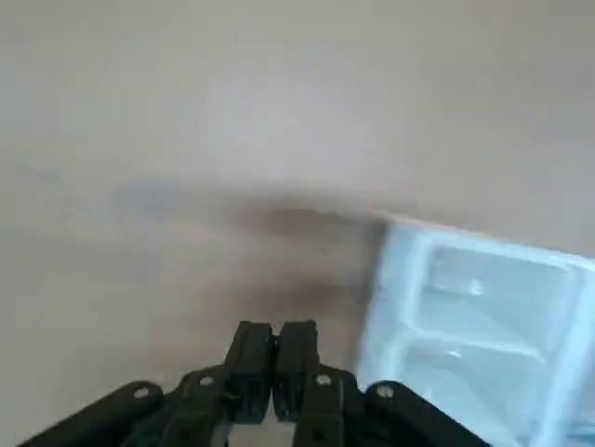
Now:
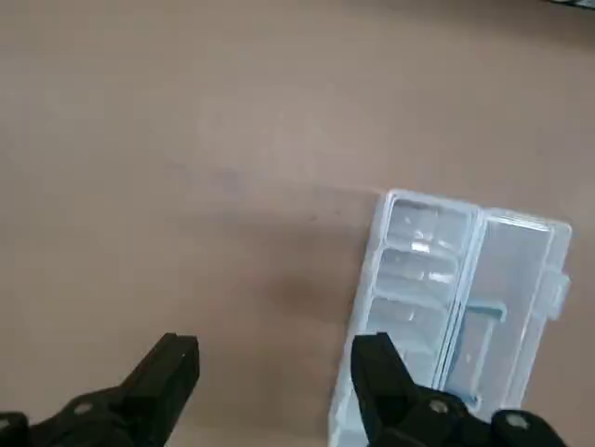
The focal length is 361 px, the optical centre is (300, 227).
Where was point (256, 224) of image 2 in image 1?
[186, 275]
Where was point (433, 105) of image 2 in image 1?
[481, 75]
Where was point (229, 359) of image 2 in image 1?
out of view
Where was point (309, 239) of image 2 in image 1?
[274, 298]
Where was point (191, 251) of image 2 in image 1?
[82, 319]
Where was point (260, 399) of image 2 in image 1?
out of view
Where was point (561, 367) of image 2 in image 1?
out of view
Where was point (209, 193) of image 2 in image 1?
[106, 224]
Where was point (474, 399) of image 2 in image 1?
out of view
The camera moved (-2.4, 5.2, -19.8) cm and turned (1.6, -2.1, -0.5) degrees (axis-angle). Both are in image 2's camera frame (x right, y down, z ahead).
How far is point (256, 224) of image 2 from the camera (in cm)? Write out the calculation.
Match in image 1: (186, 275)
Lens distortion: small
Corrected for the turn = (186, 275) rotated by (-1.6, 2.1, 0.5) degrees = (200, 284)
Shift in y = 284 − 224 = 60 px
Pixels from centre = 284 − 227 = 57 px
Depth = (focal length × move down − pixels from centre × move ahead) / shift = (361 × 5.2 − 57 × (-19.8)) / 60 = (1877.2 − (-1128.6)) / 60 = 3005.8 / 60 = 50.1 cm
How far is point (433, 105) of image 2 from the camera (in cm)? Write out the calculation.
Match in image 1: (481, 75)
Lens distortion: small
Corrected for the turn = (481, 75) rotated by (-1.6, 2.1, 0.5) degrees = (497, 86)
Shift in x = 497 − 433 = 64 px
Pixels from centre = 497 − 300 = 197 px
Depth = (focal length × move right − pixels from centre × move ahead) / shift = (361 × (-2.4) − 197 × (-19.8)) / 64 = (-866.4 − (-3900.6)) / 64 = 3034.2 / 64 = 47.4 cm
